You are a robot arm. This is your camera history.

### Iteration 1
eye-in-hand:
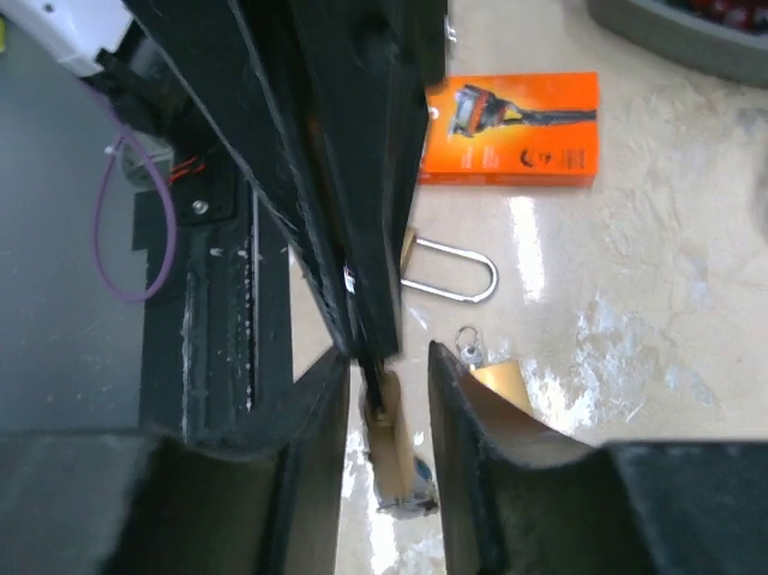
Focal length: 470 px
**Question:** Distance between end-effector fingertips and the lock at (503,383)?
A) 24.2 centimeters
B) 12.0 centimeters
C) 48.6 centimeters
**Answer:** A) 24.2 centimeters


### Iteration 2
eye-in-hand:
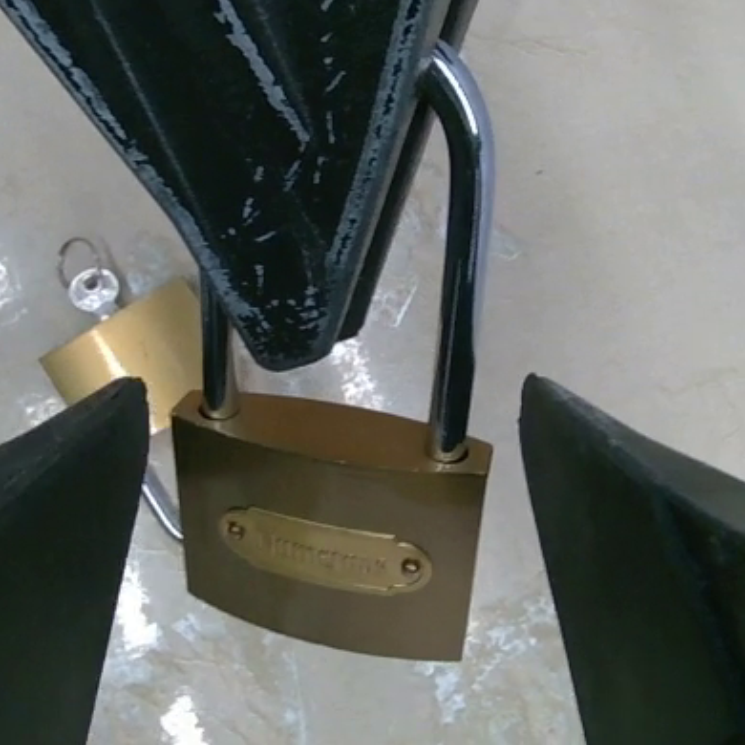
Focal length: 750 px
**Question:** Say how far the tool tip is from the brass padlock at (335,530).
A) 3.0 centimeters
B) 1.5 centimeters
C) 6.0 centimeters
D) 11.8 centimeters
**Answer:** A) 3.0 centimeters

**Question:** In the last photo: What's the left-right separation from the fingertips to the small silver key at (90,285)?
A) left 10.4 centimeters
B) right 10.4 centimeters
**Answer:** A) left 10.4 centimeters


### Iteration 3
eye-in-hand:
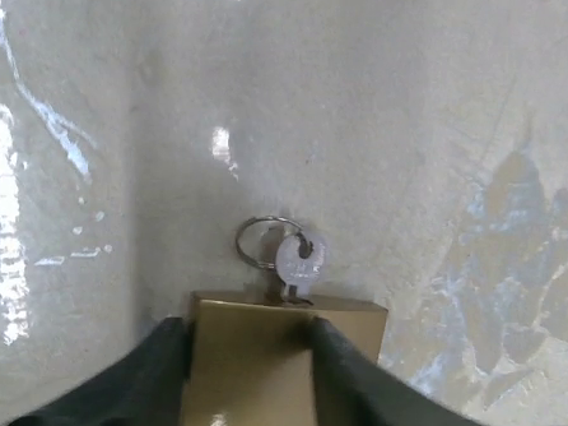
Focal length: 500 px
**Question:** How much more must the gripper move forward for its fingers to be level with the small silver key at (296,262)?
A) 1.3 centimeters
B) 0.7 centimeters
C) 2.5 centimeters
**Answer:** C) 2.5 centimeters


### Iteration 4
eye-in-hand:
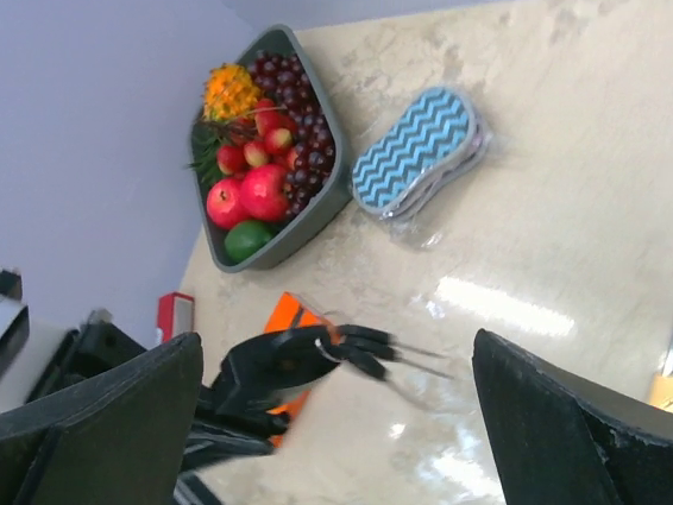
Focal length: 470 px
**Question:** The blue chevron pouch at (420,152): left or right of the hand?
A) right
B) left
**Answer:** A) right

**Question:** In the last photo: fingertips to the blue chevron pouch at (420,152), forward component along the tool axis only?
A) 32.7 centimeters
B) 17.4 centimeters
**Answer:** A) 32.7 centimeters

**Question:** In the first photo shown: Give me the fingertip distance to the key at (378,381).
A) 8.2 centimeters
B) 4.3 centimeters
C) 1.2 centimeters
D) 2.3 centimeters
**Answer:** D) 2.3 centimeters

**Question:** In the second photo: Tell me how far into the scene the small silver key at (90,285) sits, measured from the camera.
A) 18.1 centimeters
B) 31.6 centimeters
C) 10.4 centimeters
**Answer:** B) 31.6 centimeters

